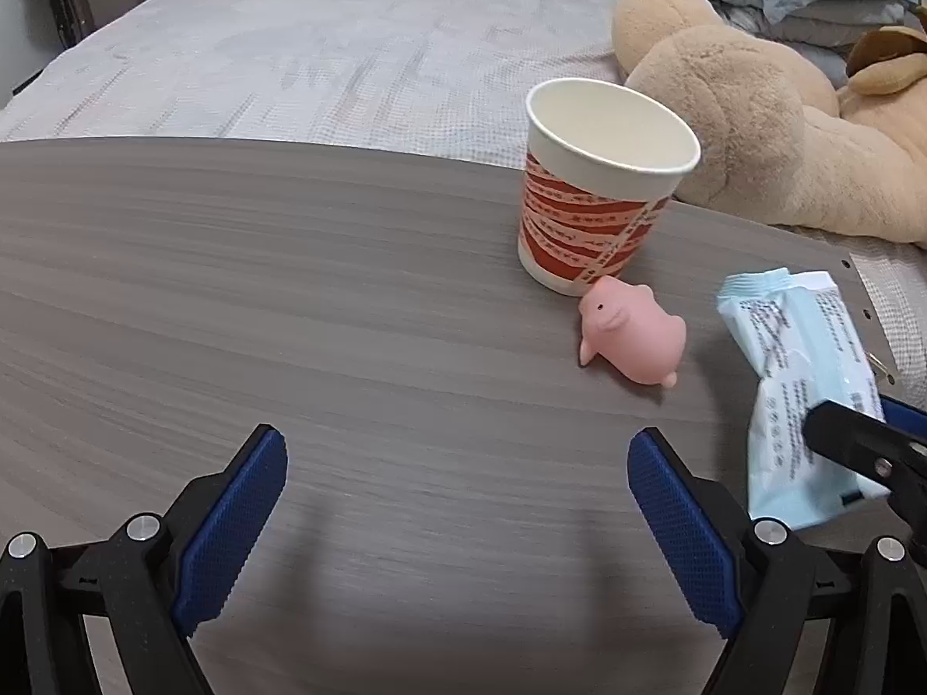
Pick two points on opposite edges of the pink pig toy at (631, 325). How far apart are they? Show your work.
Physical size ≈ 3.6 cm
Edge pixels: (620, 371), (641, 284)
Size in the image = √((641 − 620)² + (371 − 284)²) = 89 px
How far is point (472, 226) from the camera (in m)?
0.24
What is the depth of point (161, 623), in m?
0.05
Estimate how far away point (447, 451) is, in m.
0.17
